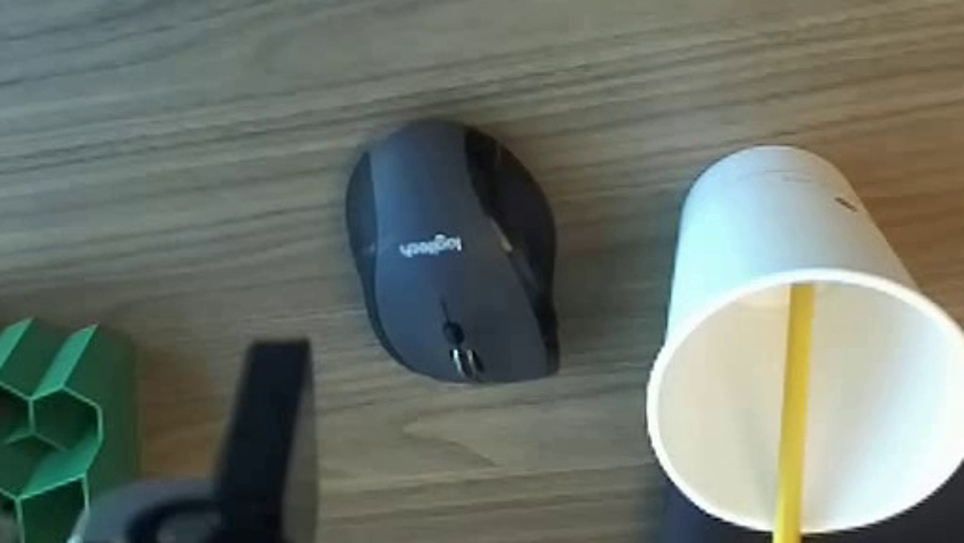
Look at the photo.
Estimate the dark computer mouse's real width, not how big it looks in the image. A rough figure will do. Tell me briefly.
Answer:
Approximately 7 cm.
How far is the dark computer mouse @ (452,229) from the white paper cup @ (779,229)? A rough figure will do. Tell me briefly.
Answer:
11 cm
